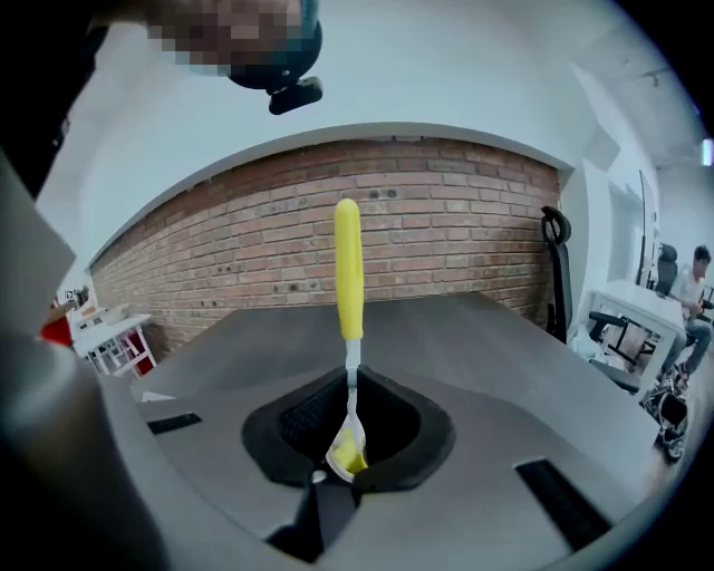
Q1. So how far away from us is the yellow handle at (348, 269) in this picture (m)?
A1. ~0.100 m.

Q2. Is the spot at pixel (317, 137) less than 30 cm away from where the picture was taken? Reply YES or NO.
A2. NO.

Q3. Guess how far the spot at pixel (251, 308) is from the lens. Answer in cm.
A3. ~75.6 cm.

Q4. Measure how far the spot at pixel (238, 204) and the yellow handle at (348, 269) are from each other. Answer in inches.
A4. ~32.7 in.

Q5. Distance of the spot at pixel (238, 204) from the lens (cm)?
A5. ~63.3 cm.

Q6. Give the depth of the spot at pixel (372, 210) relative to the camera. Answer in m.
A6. ~0.629 m.

